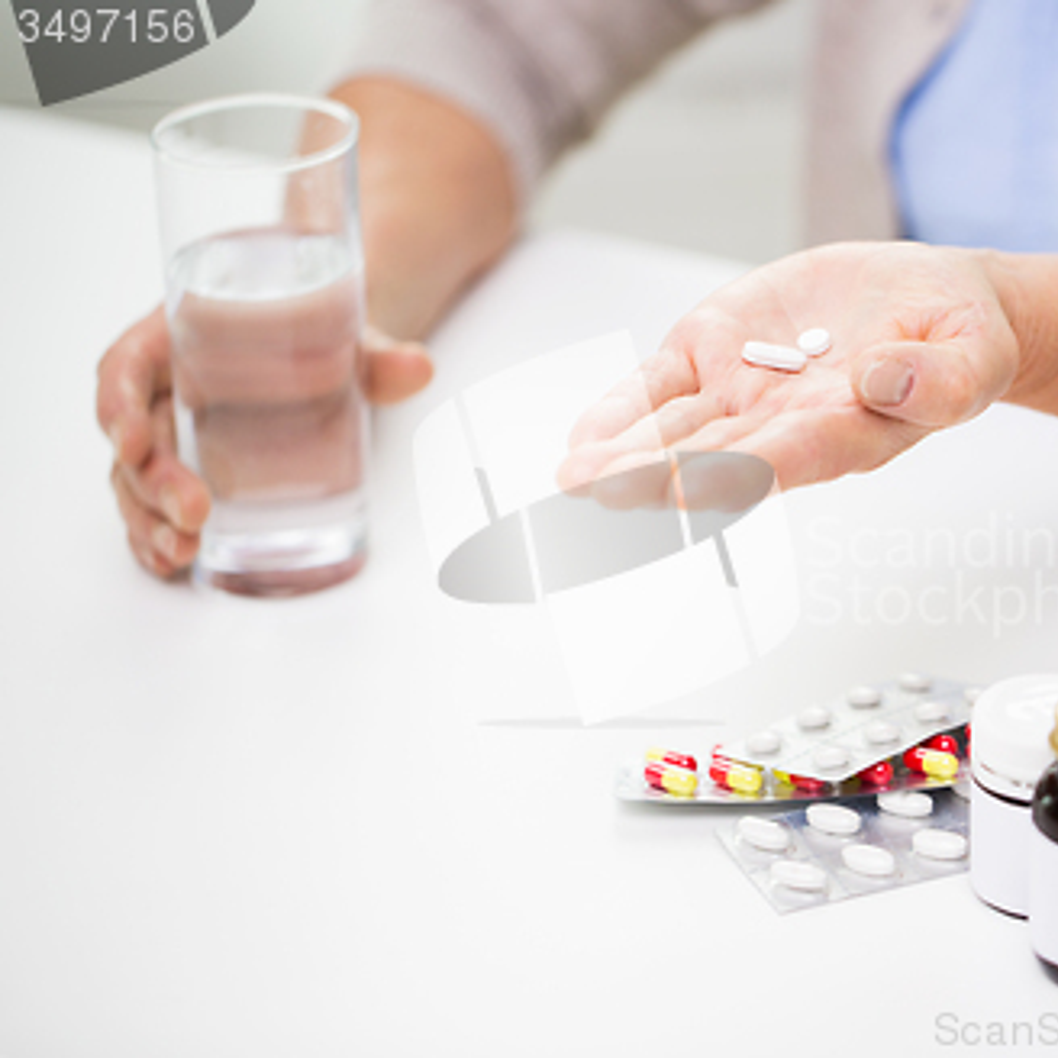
Tell me if the glass of water seen at (269,333) would slide into a 4.1 inches opening without touching the sides. Return a boolean.

True

How long would the glass of water seen at (269,333) be if I held it up to a ruler, in inches? Round it. Just the number.

6

So how far away from us is the glass of water seen at (269,333) in this picture, in inches? Round it. Just the number.

30

What is the real-world size of the blister pack of pill seen at (782,785) at its longest, in inches? Round it. Just the number.

4

